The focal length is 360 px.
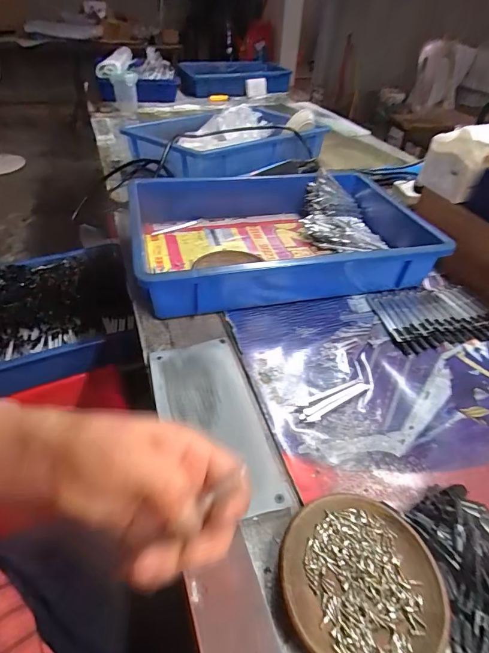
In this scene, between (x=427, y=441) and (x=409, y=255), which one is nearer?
(x=427, y=441)

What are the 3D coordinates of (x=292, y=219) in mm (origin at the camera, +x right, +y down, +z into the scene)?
(90, -199, 667)

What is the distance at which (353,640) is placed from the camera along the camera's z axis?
235 millimetres

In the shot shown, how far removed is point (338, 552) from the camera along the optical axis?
0.273m

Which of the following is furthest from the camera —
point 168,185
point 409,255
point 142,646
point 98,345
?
point 168,185

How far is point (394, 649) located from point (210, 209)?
2.037 feet

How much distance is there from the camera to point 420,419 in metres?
0.373

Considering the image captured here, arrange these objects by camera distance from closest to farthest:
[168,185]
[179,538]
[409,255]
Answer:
[179,538] < [409,255] < [168,185]

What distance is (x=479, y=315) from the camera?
49.2 cm

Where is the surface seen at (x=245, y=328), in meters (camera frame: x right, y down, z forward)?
(0.002, 0.002, 0.459)

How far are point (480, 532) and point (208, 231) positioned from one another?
53.1 centimetres

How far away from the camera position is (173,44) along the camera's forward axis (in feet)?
7.140

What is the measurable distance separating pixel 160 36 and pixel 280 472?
8.637 feet

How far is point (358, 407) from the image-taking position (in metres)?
0.380

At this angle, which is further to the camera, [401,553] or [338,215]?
[338,215]

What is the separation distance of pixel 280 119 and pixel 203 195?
1.290ft

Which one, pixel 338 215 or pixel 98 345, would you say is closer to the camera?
pixel 98 345

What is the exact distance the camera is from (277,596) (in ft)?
0.845

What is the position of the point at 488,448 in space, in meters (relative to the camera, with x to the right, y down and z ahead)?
(0.240, 0.119, 0.350)

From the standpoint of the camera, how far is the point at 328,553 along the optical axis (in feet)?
0.894

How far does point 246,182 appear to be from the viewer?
0.626 metres

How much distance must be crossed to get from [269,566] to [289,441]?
106 mm

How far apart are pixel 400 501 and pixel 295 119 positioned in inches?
30.57
